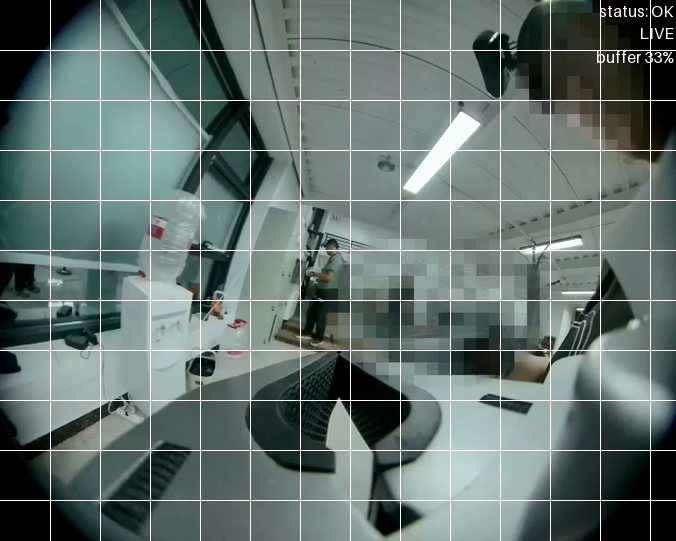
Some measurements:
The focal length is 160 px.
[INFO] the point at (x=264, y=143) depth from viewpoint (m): 1.71
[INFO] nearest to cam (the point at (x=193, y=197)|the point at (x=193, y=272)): point at (x=193, y=197)
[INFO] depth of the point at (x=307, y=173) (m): 2.71
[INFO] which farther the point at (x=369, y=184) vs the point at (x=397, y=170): point at (x=369, y=184)
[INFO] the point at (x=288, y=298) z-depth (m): 2.59
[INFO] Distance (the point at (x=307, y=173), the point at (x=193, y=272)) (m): 2.47
